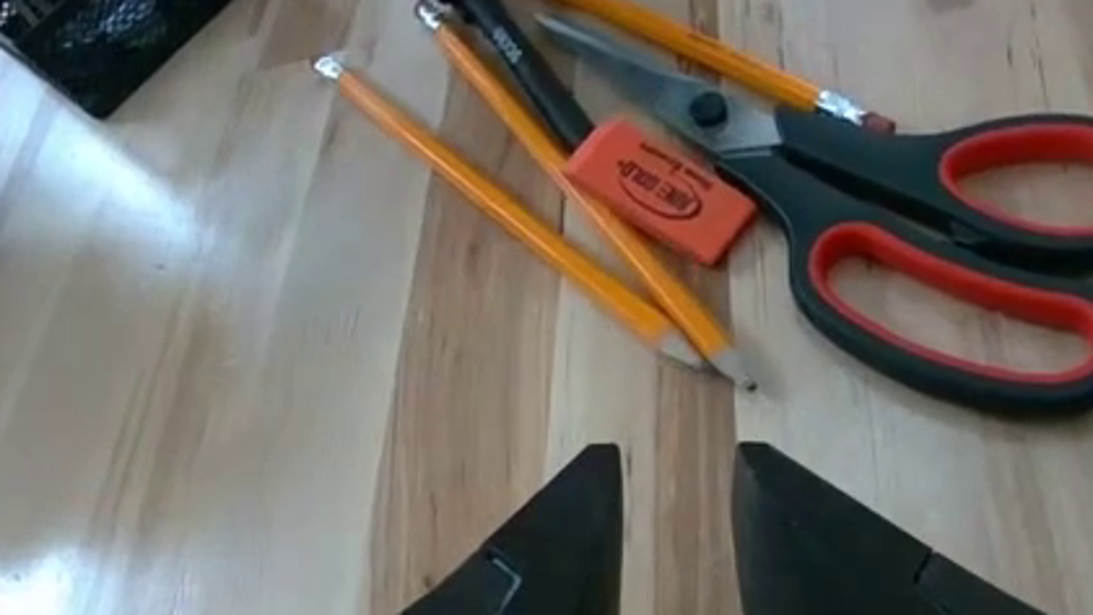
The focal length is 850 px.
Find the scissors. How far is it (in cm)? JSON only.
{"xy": [855, 182], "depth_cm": 19.9}
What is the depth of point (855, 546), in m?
0.076
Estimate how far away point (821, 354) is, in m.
0.189
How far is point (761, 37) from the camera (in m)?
0.243
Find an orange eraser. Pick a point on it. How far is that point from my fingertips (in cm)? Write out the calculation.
Where the fingertips would meet: at (693, 489), depth ≈ 11.0 cm
Orange eraser: at (658, 190), depth ≈ 21.2 cm
Forward = object depth - fingertip depth = 21.2 - 11.0 = 10.2 cm
Right of the fingertips ≈ 0.1 cm
Down from the fingertips ≈ -5.7 cm
Distance = √(forward² + right² + down²) = √(10.2² + 0.1² + (-5.7)²) = 11.7 cm
